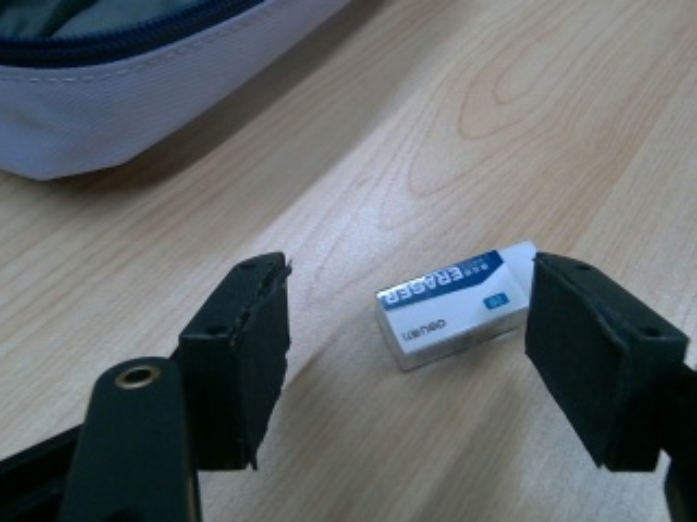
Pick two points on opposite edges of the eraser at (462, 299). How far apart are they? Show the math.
Actual span ≈ 2.0 cm
Edge pixels: (450, 265), (478, 343)
Span in the image = √((478 − 450)² + (343 − 265)²) = 83 px
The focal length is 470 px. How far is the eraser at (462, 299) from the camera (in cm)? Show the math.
Distance = focal length × actual span / span in the image = 470 × 2.0 / 83 = 11.3 cm
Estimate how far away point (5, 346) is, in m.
0.118
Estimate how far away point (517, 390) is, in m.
0.112
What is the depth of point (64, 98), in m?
0.105
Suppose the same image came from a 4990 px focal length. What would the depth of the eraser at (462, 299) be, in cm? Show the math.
Distance = focal length × actual span / span in the image = 4990 × 2.0 / 83 = 120.2 cm
